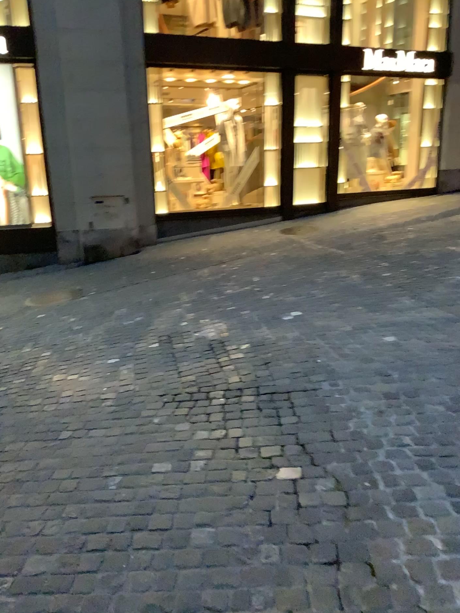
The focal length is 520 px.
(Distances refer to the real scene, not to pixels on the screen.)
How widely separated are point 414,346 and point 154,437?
6.40 ft

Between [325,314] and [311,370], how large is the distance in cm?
118

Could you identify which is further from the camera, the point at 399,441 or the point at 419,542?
the point at 399,441

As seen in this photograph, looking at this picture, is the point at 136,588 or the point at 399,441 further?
the point at 399,441

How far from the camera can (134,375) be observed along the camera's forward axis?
3753mm

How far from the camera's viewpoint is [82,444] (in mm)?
2830

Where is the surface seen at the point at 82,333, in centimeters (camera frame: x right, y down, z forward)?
(-137, 26, 486)

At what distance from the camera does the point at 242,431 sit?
2.78m

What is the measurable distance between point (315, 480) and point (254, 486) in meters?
0.27

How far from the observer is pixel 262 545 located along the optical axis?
190 cm

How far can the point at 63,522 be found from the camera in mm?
2155

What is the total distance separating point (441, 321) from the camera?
161 inches

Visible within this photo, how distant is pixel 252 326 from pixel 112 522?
2.59m

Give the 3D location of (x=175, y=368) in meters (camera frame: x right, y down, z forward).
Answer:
(-0.39, 0.45, 3.80)

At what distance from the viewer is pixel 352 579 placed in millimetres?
1708

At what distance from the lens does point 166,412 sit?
3.11 m

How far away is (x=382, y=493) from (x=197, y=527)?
754 millimetres

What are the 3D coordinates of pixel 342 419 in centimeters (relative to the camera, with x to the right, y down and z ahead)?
(60, 60, 278)

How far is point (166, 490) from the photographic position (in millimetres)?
2301

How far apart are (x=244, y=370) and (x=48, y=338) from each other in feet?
7.12
